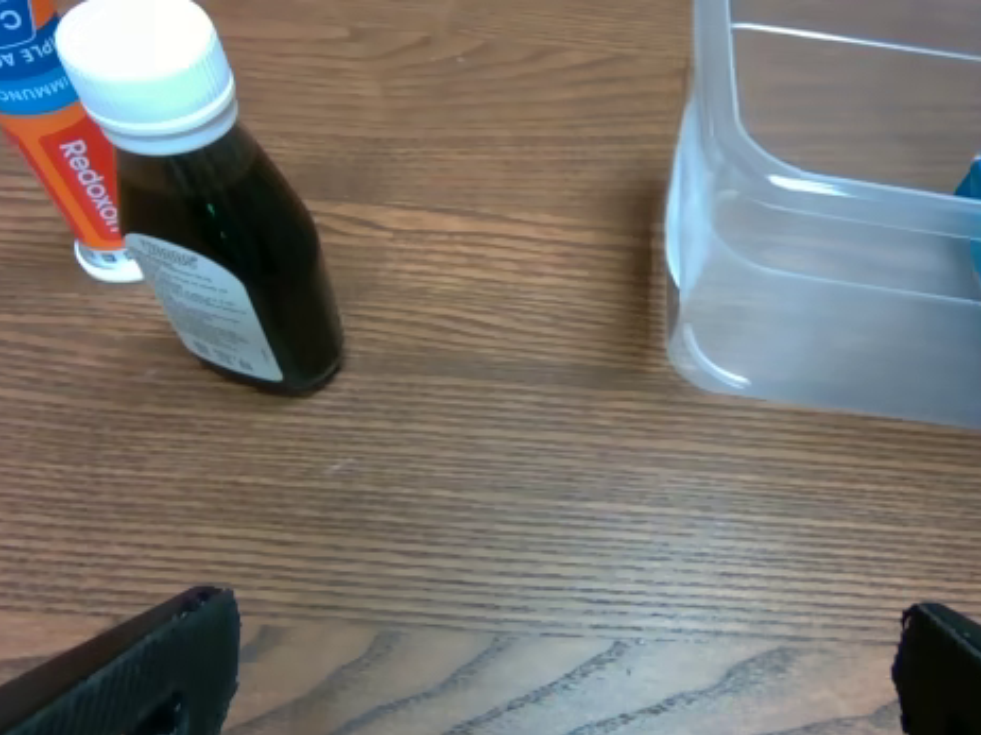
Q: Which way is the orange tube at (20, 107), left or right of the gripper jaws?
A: left
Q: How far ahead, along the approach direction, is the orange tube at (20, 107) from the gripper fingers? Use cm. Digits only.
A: 12.9
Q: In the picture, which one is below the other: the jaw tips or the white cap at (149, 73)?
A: The jaw tips
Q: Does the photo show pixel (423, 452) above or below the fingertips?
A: Above
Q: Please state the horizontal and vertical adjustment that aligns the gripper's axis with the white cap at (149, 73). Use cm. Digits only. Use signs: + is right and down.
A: [-8.2, -6.8]
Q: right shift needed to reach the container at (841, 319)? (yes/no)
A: Yes
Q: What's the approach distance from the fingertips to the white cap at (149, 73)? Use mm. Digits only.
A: 78
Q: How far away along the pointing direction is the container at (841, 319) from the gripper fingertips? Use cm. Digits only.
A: 11.8
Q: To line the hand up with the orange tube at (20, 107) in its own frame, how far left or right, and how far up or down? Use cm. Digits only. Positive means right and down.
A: [-14.8, -5.8]
